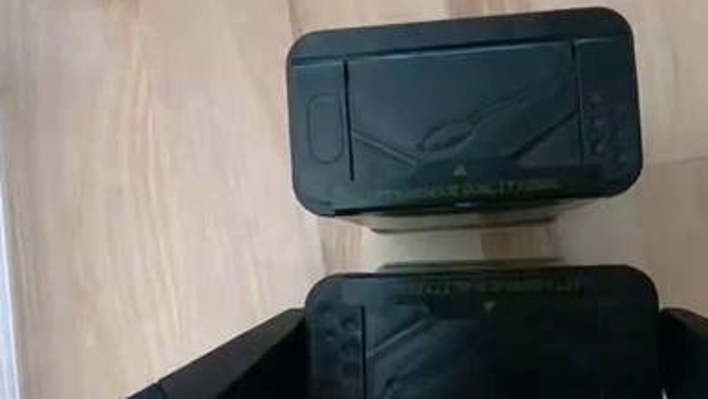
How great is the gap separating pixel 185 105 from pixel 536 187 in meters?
0.13

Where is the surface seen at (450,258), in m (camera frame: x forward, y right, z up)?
(0.172, 0.029, -0.018)

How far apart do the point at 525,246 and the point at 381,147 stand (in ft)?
0.29

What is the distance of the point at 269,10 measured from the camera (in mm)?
188

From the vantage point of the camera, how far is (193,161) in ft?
0.62

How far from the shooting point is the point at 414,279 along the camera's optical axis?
0.312 ft

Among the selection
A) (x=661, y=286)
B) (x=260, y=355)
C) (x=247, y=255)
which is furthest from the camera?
(x=247, y=255)

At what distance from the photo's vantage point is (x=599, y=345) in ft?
0.28

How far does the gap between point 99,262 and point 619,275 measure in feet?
0.51

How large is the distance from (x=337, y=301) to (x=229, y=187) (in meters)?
0.10

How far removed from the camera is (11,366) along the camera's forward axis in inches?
7.58

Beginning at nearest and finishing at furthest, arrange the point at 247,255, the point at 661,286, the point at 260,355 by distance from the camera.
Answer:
the point at 260,355
the point at 661,286
the point at 247,255

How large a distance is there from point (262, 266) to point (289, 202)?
0.02 metres

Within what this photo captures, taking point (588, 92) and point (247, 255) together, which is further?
point (247, 255)

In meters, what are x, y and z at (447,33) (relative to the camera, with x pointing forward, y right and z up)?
(0.095, 0.015, 0.026)

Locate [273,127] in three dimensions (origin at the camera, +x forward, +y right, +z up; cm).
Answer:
(18.4, -2.4, 2.1)

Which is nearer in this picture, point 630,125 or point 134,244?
point 630,125

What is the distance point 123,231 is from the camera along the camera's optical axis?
190 mm

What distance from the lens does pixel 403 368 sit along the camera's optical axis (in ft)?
0.30

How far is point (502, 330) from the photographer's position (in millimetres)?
90

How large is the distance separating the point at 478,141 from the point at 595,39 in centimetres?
2.4

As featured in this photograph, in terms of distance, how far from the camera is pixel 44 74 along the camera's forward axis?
19.9cm

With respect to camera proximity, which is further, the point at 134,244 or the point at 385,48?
the point at 134,244
